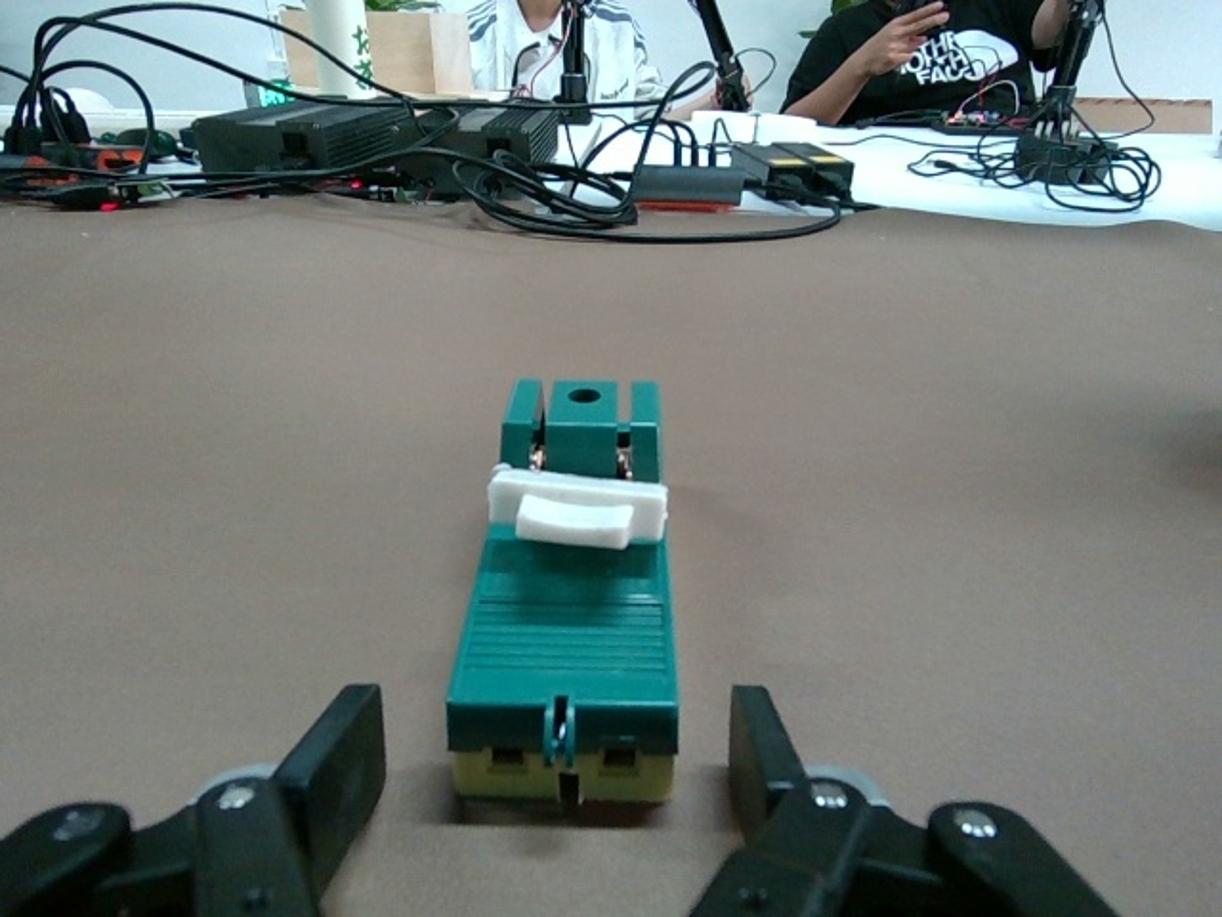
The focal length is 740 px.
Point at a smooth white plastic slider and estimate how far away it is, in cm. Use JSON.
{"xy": [554, 507], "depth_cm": 15.4}
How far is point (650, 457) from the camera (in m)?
0.188
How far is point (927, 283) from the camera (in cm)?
44.0
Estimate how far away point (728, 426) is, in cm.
28.4
